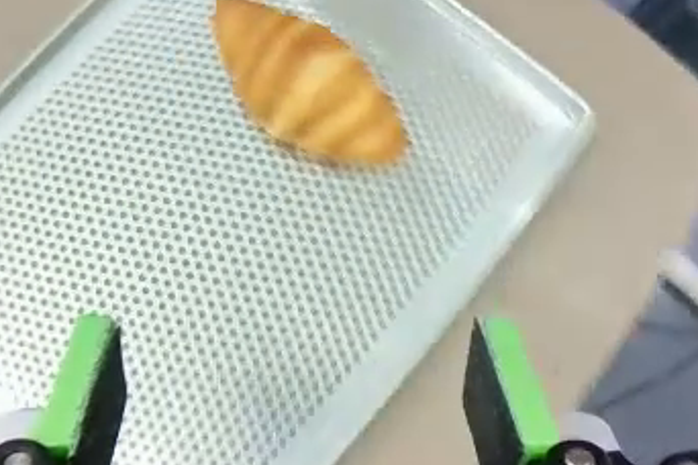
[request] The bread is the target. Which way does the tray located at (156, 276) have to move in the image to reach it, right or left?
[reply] Right.
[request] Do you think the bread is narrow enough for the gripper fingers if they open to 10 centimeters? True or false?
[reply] True.
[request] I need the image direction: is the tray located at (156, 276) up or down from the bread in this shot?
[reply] Down.
